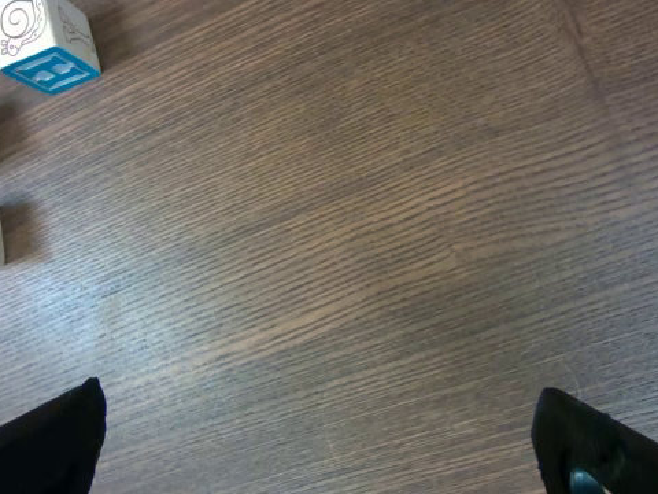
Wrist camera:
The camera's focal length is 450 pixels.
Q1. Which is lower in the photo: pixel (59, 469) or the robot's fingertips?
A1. Pixel (59, 469).

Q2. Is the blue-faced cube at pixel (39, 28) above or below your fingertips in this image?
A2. Above.

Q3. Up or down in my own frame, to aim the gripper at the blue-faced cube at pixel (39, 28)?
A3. Up.

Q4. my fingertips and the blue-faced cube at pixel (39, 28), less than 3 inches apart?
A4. No.

